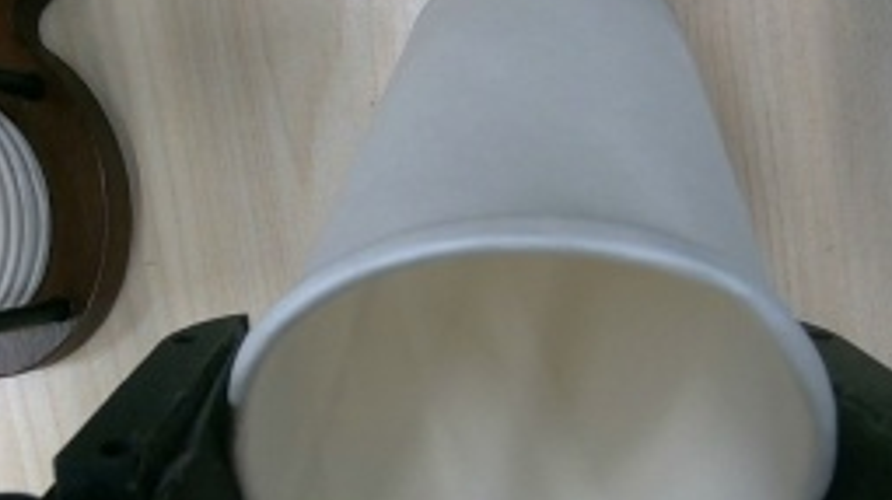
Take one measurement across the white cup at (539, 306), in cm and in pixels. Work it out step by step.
Actual size ≈ 5.5 cm
Edge pixels: (341, 200), (831, 464)
Size in the image = √((831 - 341)² + (464 - 200)²) = 557 px
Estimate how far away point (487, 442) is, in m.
0.097
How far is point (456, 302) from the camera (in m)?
0.099
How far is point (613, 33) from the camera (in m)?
0.092
